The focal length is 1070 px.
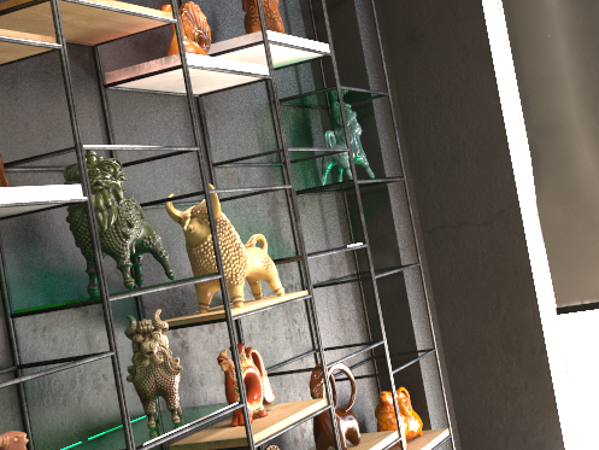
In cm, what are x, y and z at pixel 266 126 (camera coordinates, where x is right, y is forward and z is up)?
(-11, 376, 35)

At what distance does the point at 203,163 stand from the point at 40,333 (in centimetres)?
60

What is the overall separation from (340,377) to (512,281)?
2.83ft

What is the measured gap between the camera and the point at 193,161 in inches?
129

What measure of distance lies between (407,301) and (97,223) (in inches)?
76.7

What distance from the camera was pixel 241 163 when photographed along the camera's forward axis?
3534mm

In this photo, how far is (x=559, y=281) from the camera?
4222 millimetres

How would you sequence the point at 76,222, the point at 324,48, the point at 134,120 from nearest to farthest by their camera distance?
the point at 76,222 → the point at 134,120 → the point at 324,48

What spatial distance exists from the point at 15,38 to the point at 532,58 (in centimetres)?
252

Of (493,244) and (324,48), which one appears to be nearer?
(324,48)

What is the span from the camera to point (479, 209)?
14.3ft

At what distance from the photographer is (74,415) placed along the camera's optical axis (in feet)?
8.56

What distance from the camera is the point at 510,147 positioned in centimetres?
429

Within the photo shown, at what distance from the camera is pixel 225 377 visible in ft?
9.86

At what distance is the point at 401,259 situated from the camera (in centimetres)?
421

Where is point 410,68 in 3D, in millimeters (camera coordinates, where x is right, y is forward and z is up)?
(466, 4439, 658)

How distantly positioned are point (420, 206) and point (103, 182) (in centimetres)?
219

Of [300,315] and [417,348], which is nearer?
[300,315]

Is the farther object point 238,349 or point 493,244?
point 493,244

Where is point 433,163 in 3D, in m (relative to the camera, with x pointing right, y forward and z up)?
(0.56, 4.42, 0.26)

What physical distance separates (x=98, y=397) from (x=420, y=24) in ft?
7.71

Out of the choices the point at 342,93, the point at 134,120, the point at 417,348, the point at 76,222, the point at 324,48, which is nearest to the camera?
the point at 76,222

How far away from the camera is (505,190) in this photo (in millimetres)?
4295
